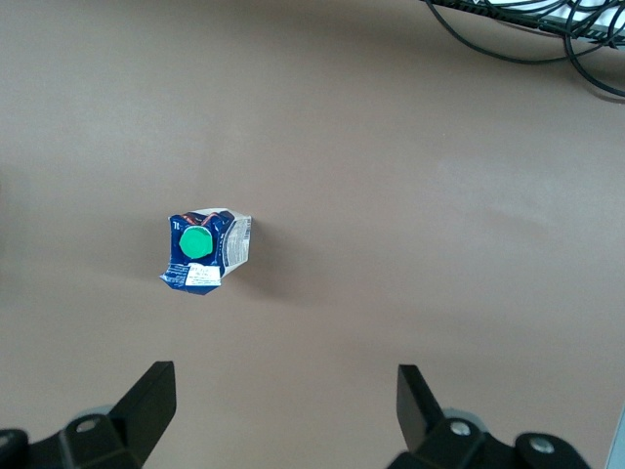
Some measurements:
**Give me the depth of point column 12, row 214. No need to be exact.**
approximately 57 centimetres

**Guess how far point column 419, row 131 is from the lens. No need to be exact.**
approximately 58 centimetres

**Point column 222, row 30 is how far from the camera? No need to be exact.**
approximately 56 centimetres

**Estimate depth: point column 361, row 423. No need to be exact.**
approximately 61 centimetres

**Along the viewing direction, how far away is point column 187, row 175? No need to be exact.**
approximately 57 centimetres

**Point column 12, row 214 is how far from point column 17, row 228? No need to be exact.**
approximately 2 centimetres

**distance from camera to point column 359, row 354? No need to be exact.**
approximately 60 centimetres

